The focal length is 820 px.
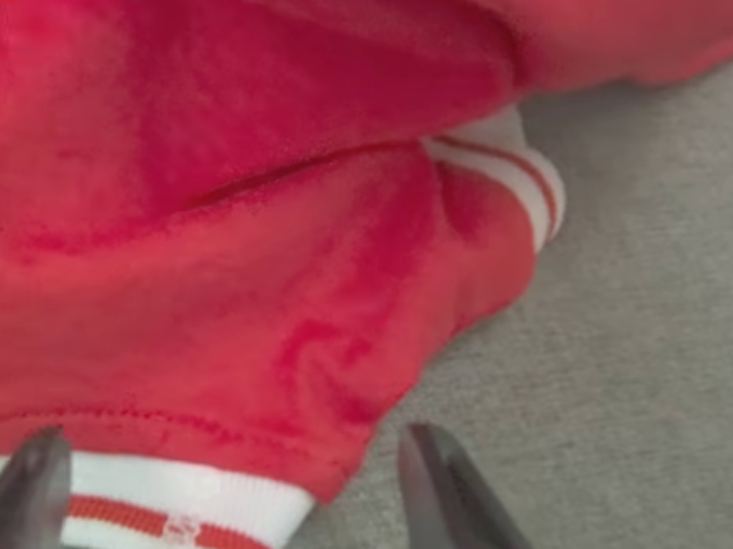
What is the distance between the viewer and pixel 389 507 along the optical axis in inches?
5.06

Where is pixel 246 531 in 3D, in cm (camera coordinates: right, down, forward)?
(-1.7, 3.8, 11.6)

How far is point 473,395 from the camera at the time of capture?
5.67 inches

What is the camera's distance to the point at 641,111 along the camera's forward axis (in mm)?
204

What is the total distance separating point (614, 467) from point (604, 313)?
31 millimetres

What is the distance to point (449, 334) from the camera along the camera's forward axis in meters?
0.144

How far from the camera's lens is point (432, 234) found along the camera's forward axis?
140 millimetres

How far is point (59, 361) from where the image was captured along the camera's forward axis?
0.111 metres

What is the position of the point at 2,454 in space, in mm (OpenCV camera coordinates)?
(-53, 26, 111)

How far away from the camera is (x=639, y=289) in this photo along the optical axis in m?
0.169

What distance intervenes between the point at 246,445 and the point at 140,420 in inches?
0.65

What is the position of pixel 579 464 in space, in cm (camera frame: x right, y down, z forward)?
(3.6, 3.3, 14.3)

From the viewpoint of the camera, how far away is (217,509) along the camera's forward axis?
4.58 inches

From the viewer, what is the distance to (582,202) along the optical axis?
17.9cm
